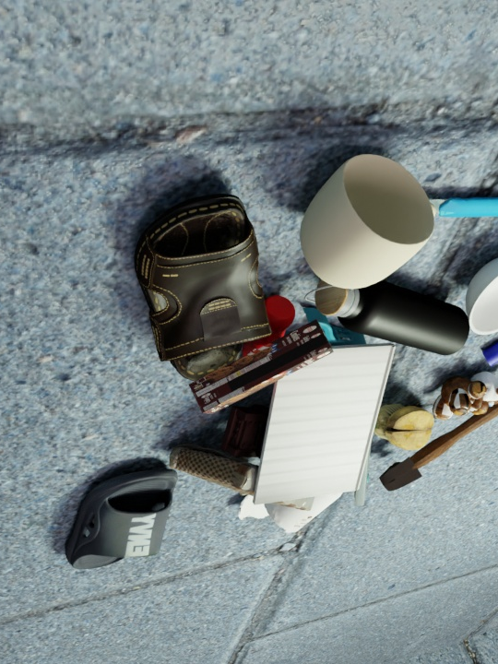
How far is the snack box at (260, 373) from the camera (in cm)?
85.0
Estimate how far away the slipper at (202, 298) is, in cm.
78.0
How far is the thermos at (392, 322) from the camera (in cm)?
91.4
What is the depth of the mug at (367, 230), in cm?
75.5
